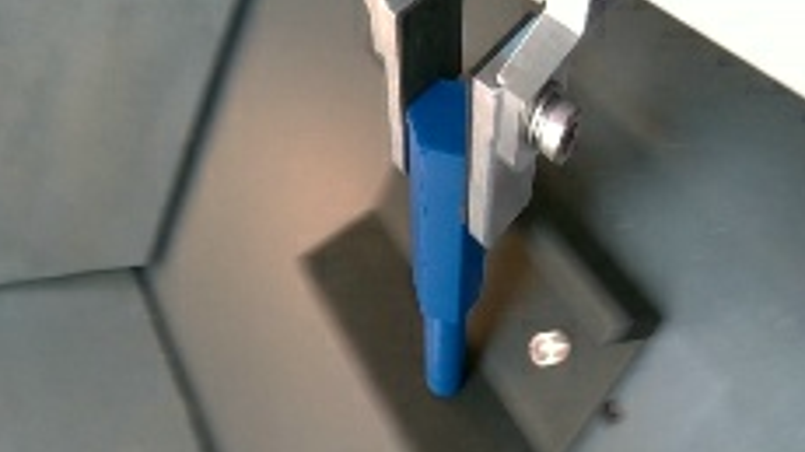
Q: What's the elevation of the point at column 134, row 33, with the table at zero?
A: It's 1.6 in up.
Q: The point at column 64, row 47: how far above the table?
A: It's 2.5 in up.
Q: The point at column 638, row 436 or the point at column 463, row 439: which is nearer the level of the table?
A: It's the point at column 638, row 436.
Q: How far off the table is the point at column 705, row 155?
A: Its height is 0.0 in.
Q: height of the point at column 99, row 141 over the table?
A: It's 1.7 in up.
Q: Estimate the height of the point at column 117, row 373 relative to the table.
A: Its height is 1.1 in.
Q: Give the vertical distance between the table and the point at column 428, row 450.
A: It's 1.3 in up.
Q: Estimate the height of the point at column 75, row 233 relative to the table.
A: It's 1.6 in up.
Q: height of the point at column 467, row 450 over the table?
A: It's 0.9 in up.
